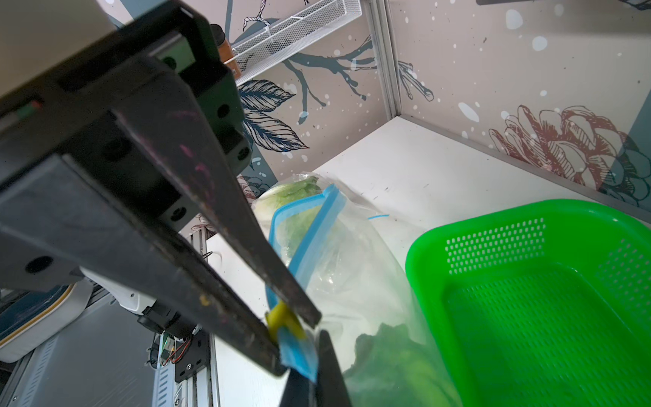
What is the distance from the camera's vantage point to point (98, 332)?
25.42 inches

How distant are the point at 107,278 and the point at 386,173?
654 mm

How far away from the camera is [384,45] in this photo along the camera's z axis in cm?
74.7

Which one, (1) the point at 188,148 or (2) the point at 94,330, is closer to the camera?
(1) the point at 188,148

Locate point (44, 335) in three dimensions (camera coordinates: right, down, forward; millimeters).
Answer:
(-787, 344, 677)

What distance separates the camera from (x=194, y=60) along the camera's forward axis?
3.70 inches

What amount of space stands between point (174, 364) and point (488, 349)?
1.831 feet

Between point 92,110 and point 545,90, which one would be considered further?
point 545,90

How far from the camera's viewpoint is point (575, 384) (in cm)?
31.7

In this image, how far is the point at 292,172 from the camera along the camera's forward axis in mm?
849

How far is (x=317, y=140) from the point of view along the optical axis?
83.4cm

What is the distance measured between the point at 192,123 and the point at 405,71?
827mm

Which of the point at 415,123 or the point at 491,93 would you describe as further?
the point at 415,123

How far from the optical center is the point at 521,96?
528 millimetres

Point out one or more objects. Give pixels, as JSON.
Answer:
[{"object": "blue zip strip", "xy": [313, 240]}]

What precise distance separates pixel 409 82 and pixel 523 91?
1.058 ft

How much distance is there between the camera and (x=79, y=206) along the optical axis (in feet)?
0.201

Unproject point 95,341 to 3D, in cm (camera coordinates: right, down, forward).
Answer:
(-59.2, 33.0, 62.7)
